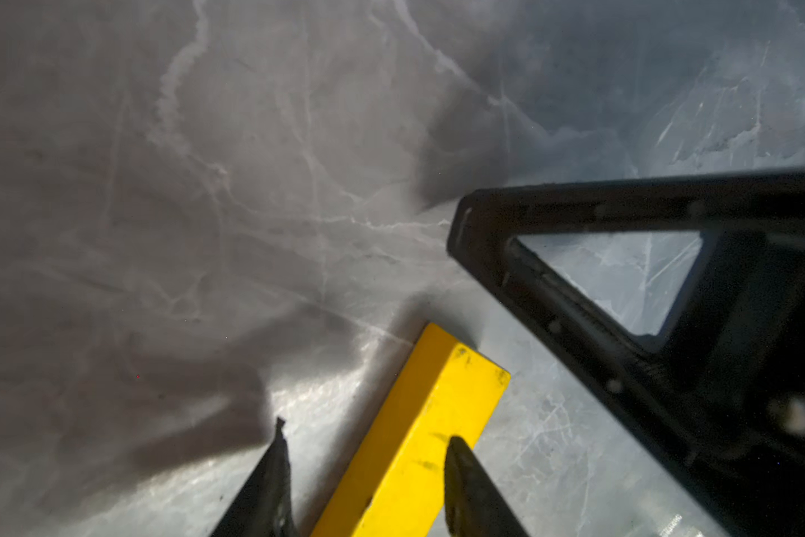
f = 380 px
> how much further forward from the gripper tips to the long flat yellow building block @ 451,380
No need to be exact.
~2 cm
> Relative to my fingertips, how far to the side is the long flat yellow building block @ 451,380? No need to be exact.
2 cm to the right
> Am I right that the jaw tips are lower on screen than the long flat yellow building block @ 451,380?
yes
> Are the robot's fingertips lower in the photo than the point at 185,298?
yes
